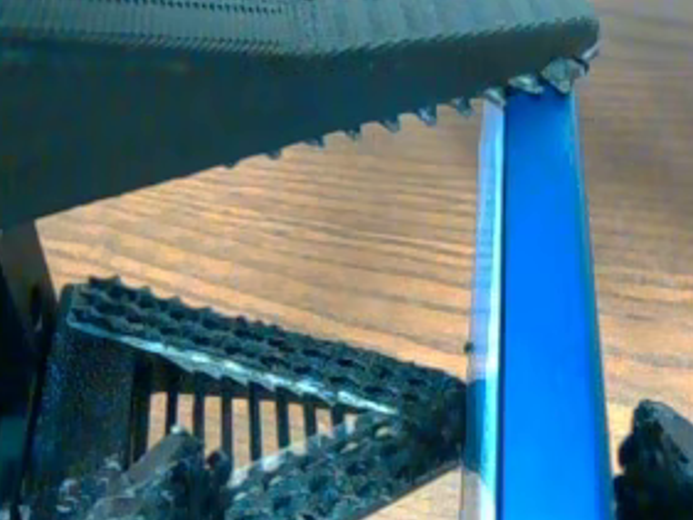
How far off is the point at column 166, row 28 from whoever took this picture? -> The distance between the lens and the point at column 166, row 28 is 5.9 centimeters.
The point at column 615, row 425: more than 10 centimeters from the lens or not? Yes or no? -> Yes
Could you estimate how far the point at column 622, row 400 is from the camera? -> The depth of the point at column 622, row 400 is 31.2 centimeters.
Tell me how far into the scene the point at column 65, row 250 sits, measured from the camera. -> The camera is separated from the point at column 65, row 250 by 45.5 centimeters.
How far is the point at column 65, row 250 away from the point at column 630, row 208? -> Taking depth into account, the point at column 65, row 250 and the point at column 630, row 208 are 30.2 centimeters apart.
What's the depth of the point at column 270, row 292 in this frame? -> The z-distance from the camera to the point at column 270, row 292 is 39.3 centimeters.
what is distance between the point at column 622, row 400 and the point at column 270, row 292 -> A straight line from the point at column 622, row 400 to the point at column 270, row 292 would be 17.1 centimeters long.
